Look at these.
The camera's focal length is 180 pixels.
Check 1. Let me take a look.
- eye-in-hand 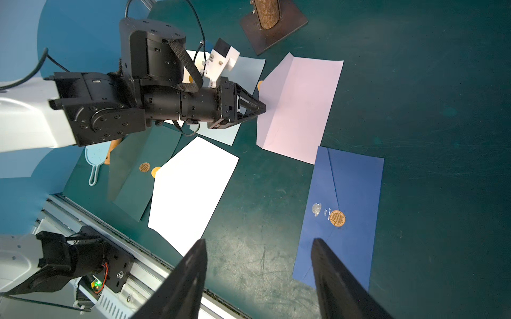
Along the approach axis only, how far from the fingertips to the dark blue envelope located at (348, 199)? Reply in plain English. The approach depth from the fingertips to the dark blue envelope located at (348, 199) is about 18.3 centimeters.
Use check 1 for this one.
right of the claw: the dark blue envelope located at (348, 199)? yes
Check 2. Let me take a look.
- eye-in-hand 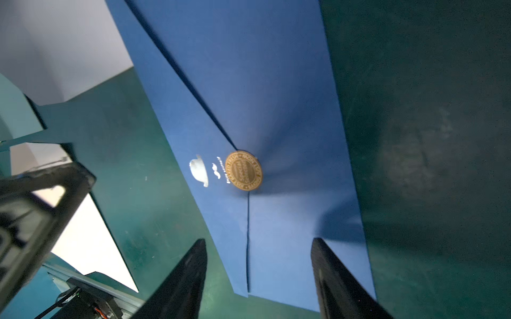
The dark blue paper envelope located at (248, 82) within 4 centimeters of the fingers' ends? no
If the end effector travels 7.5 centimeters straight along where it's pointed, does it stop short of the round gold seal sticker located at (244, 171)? no
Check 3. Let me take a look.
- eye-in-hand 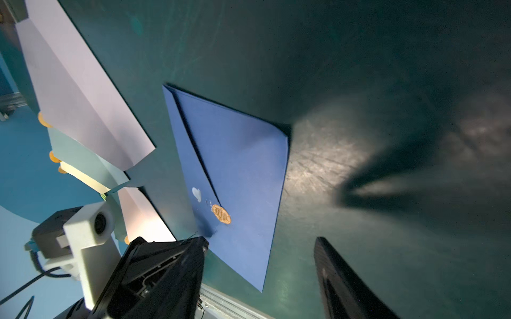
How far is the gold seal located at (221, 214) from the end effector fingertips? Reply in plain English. The gap from the gripper tips to the gold seal located at (221, 214) is around 10.1 centimeters.
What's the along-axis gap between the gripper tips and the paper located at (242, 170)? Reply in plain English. The approach depth from the fingertips to the paper located at (242, 170) is about 5.2 centimeters.
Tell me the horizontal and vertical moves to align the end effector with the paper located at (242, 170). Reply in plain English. The planar move that aligns the end effector with the paper located at (242, 170) is 1.1 centimeters to the left and 1.4 centimeters up.
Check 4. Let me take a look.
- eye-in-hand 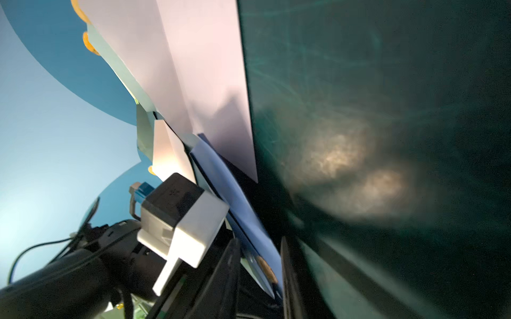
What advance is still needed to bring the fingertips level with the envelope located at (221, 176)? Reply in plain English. Only counting the approach direction, the envelope located at (221, 176) is forward of the fingertip plane by 4.8 centimeters.
